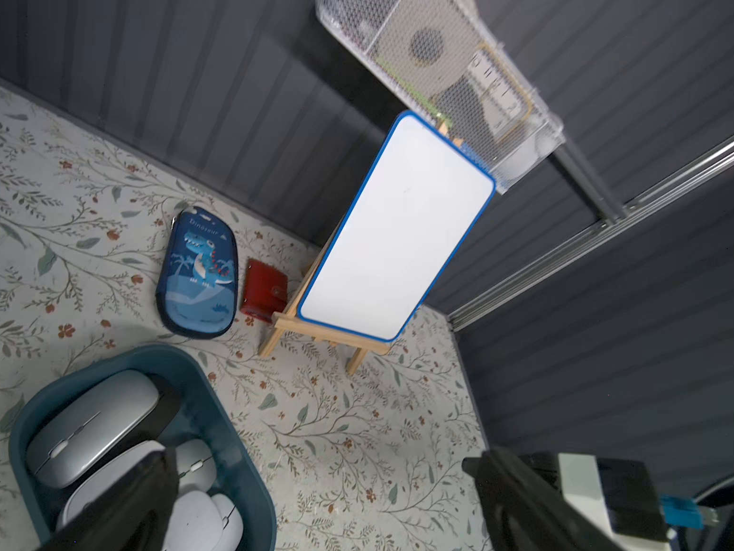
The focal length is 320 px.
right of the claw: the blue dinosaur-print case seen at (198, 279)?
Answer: no
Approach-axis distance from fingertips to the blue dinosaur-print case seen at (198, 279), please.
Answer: around 0.355 meters
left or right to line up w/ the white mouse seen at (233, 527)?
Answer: left
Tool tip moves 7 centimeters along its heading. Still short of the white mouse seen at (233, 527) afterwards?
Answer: yes
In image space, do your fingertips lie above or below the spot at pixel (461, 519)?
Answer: above
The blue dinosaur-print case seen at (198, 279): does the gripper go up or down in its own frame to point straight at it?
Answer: down
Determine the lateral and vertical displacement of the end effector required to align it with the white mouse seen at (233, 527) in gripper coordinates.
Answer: 0.097 meters left, then 0.286 meters down
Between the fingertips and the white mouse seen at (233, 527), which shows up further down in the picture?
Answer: the white mouse seen at (233, 527)
